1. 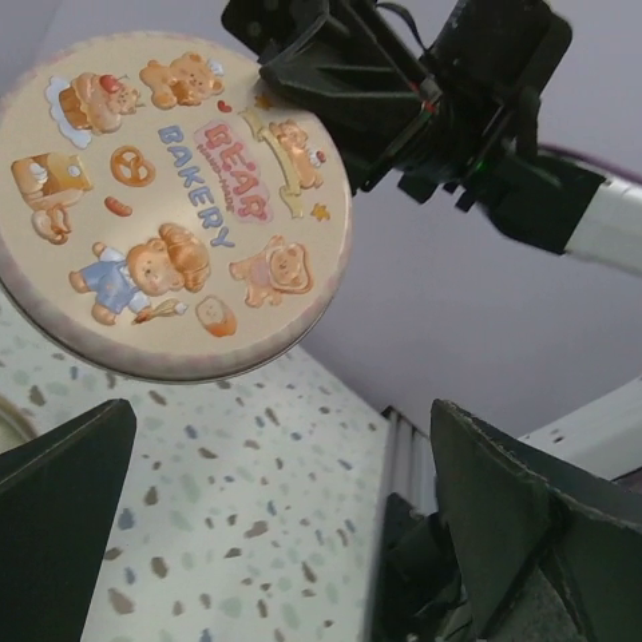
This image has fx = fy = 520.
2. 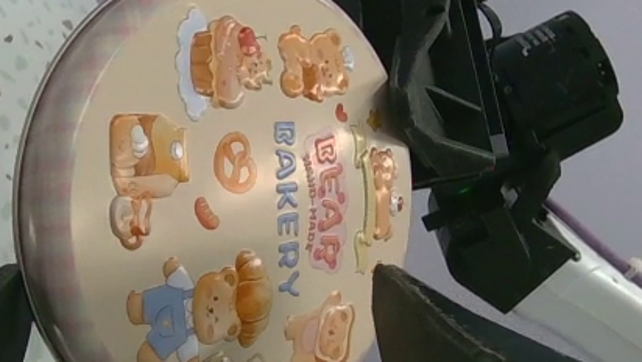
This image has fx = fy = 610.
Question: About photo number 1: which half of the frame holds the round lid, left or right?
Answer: left

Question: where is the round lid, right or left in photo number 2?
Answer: left

